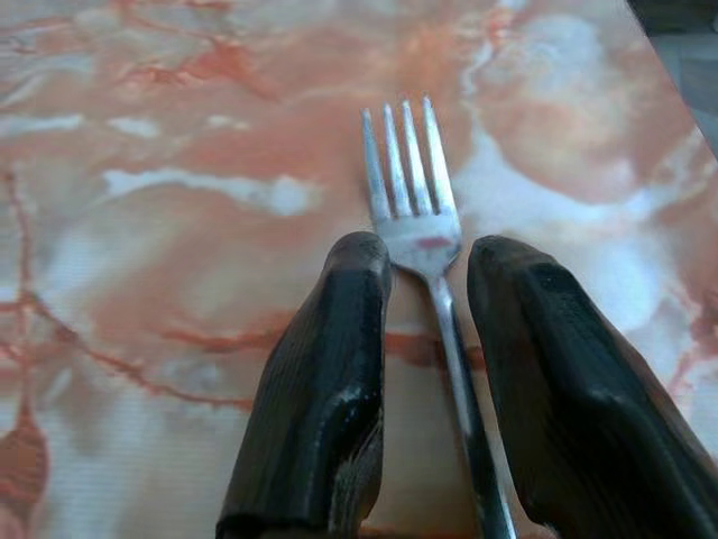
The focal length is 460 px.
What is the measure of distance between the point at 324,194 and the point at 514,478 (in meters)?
0.093

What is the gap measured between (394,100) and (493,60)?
4.3 centimetres

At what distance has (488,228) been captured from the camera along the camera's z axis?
0.129 meters

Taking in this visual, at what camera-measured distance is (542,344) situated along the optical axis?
0.064 meters

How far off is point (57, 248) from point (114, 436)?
67 millimetres

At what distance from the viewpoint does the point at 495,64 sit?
171 millimetres

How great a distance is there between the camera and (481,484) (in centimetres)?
9.2

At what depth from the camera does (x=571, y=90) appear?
159 millimetres

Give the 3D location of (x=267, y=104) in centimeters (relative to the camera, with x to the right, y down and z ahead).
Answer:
(-3.4, -6.0, 17.1)

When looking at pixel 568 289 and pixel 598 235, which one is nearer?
pixel 568 289

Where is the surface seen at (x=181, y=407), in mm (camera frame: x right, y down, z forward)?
(-43, 34, 109)

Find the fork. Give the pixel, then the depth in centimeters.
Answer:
(417, 213), 13.1 centimeters

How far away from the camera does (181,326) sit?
0.122m

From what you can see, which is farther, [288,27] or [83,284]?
[288,27]

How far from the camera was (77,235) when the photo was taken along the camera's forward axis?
5.63 inches

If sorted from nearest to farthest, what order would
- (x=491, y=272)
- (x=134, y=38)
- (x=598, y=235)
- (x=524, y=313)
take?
(x=524, y=313), (x=491, y=272), (x=598, y=235), (x=134, y=38)

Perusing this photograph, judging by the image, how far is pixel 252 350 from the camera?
11.6 centimetres

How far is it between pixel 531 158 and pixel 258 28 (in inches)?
5.30
